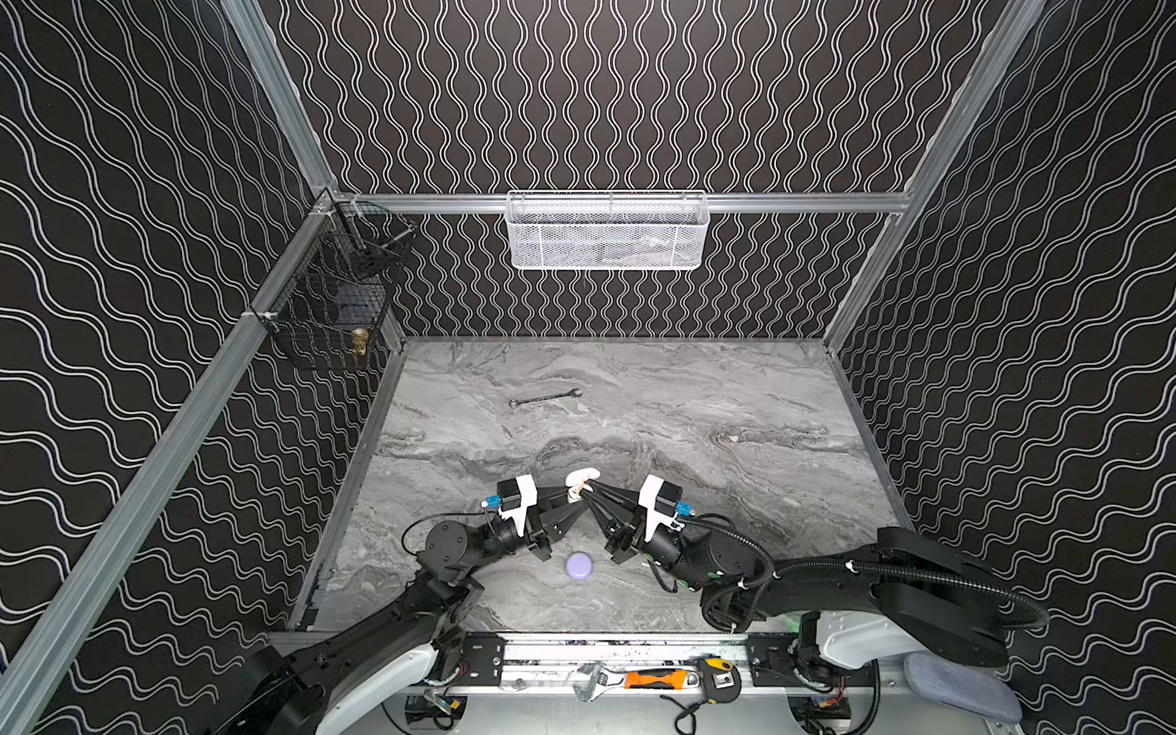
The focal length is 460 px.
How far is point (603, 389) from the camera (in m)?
1.126
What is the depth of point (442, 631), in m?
0.609
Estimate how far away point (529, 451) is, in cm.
101.7
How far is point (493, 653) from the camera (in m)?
0.762
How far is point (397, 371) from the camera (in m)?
1.185
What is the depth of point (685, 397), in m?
1.115
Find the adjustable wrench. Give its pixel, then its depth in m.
(586, 680), 0.740 m
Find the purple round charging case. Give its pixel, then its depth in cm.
(579, 564), 85.3 cm
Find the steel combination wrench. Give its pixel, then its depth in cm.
(572, 391), 112.2 cm
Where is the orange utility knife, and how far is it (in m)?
(678, 679), 0.735 m
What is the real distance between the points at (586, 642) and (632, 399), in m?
0.535
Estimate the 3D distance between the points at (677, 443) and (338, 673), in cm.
74.8
